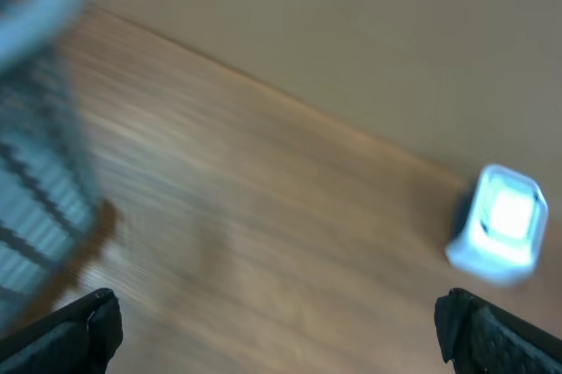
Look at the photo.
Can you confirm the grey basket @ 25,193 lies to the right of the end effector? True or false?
false
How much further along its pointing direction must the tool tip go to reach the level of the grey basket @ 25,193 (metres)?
0.152
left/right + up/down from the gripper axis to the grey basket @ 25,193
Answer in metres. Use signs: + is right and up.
[-0.193, -0.042]
